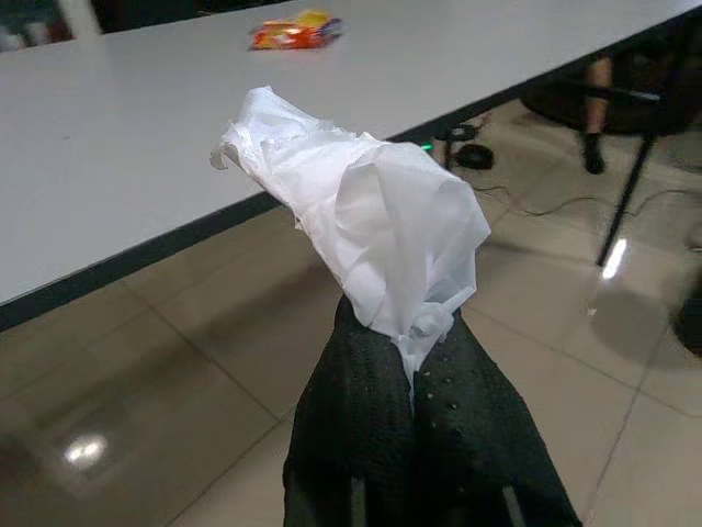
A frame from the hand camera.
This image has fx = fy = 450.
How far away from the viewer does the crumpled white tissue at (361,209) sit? 7.7 cm
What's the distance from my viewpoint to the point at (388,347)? 6.7 cm
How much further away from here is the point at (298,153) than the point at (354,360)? 3.3 cm
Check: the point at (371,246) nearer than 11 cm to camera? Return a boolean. true
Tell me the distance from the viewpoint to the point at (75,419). 89.1 cm
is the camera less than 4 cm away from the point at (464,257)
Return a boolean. false
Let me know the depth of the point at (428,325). 7.0 cm
